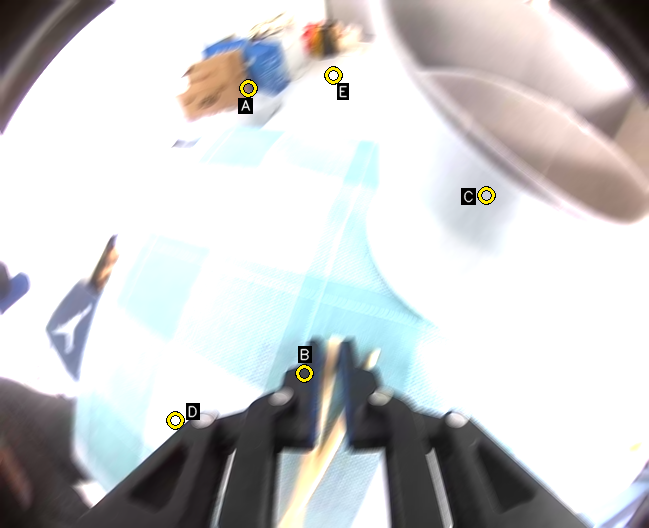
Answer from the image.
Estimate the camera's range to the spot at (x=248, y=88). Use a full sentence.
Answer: Judging by eye, the spot at (x=248, y=88) is 0.759 m from the camera.
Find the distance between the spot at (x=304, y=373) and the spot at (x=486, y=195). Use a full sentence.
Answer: The 3D distance between the spot at (x=304, y=373) and the spot at (x=486, y=195) comes to 0.085 m.
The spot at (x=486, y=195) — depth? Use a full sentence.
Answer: Seen from the camera, the spot at (x=486, y=195) lies at a depth of 0.046 m.
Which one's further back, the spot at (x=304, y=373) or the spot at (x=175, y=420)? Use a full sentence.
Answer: Out of the spot at (x=304, y=373) and the spot at (x=175, y=420), the one further from the camera is the spot at (x=175, y=420).
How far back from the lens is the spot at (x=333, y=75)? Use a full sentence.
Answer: The image puts the spot at (x=333, y=75) at a depth of 1.015 m.
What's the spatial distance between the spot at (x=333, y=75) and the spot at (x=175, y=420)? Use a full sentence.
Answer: The straight-line distance between the spot at (x=333, y=75) and the spot at (x=175, y=420) is 1.503 m.
